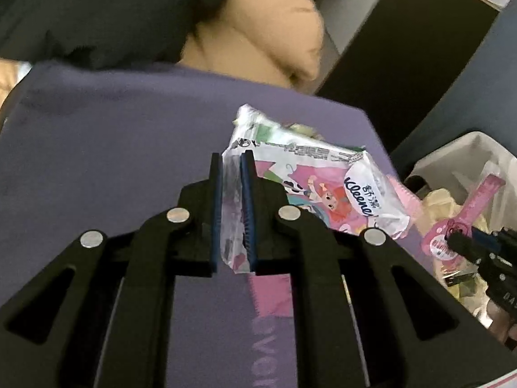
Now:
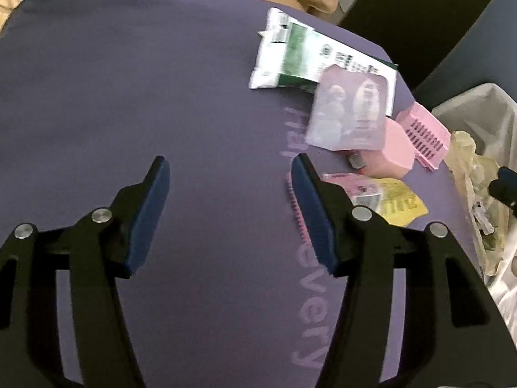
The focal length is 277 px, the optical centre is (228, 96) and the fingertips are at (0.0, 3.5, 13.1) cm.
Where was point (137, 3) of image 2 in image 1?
[121, 97]
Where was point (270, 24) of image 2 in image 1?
[240, 121]
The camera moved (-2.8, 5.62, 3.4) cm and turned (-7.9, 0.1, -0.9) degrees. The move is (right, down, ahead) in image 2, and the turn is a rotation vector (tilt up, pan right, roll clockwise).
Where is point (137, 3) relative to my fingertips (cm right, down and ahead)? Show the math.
In image 1: (121, 97)
Lens distortion: too large to triangulate
Depth ≈ 27.3 cm
Right of the camera ≈ -9.7 cm
Down from the camera ≈ -9.9 cm
From the fingertips = (right, down, depth) - fingertips = (-9.7, -9.9, 27.3) - (0.0, 3.5, 13.1) = (-9.7, -13.4, 14.2) cm
Between the fingers? no
